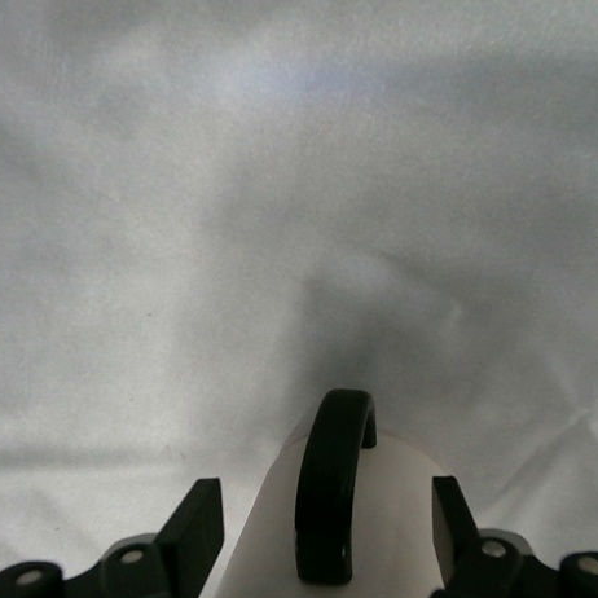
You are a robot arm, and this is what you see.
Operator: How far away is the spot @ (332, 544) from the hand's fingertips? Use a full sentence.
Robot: Distance from the claw tips to the spot @ (332, 544) is estimated at 3.8cm.
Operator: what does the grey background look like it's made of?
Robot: fabric, like a cloth sheet
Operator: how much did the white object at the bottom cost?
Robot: can't tell from the photo
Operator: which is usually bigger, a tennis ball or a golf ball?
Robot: a tennis ball
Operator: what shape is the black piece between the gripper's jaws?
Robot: a curved loop, like a handle
